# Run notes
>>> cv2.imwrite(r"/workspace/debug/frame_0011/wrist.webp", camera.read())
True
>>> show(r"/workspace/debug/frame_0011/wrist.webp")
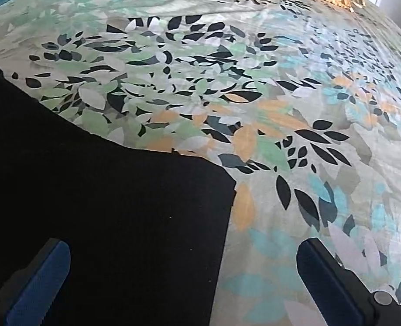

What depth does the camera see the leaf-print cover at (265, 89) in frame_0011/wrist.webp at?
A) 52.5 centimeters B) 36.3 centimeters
B
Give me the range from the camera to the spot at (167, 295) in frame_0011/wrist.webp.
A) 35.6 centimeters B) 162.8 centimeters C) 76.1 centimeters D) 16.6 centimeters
D
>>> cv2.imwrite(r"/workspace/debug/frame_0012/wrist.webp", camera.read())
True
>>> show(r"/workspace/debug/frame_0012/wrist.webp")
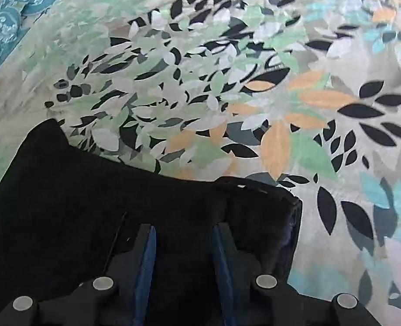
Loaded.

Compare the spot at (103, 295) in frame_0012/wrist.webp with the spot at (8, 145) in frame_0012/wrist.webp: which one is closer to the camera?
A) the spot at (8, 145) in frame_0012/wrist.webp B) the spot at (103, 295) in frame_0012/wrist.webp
B
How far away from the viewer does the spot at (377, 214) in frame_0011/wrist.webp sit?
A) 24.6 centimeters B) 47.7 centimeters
A
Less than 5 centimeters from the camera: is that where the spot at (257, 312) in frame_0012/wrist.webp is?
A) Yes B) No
B
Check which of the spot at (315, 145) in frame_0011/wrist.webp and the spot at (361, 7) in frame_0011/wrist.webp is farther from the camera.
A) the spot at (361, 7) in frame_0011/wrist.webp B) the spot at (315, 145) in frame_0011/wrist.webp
A
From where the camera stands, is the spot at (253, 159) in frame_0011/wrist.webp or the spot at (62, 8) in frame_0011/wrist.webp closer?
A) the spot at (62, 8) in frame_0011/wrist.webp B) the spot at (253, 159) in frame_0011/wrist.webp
B
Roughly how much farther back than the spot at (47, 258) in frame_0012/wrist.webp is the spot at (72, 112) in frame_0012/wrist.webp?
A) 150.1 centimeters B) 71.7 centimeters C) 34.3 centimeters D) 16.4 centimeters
D
